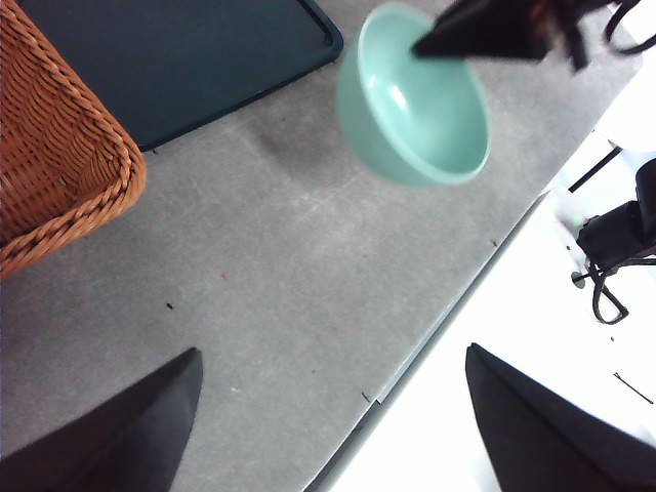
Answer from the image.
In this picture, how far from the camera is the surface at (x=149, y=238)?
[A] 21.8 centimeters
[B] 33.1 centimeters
B
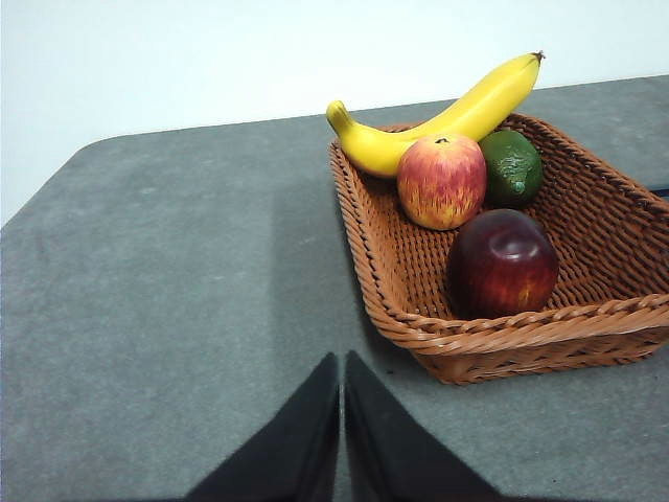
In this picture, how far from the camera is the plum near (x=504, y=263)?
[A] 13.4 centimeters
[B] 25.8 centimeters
B
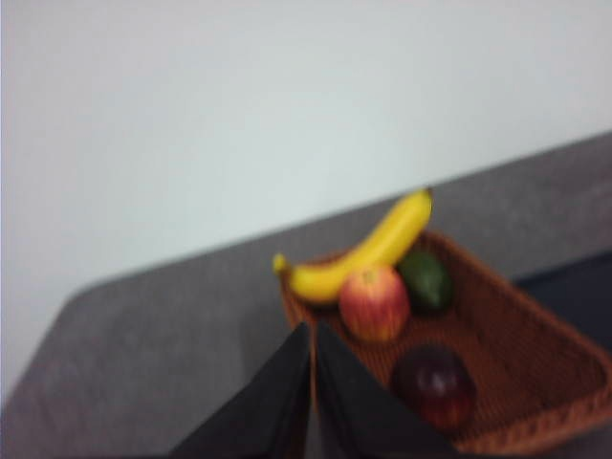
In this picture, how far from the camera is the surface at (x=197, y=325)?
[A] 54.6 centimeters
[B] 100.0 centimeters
A
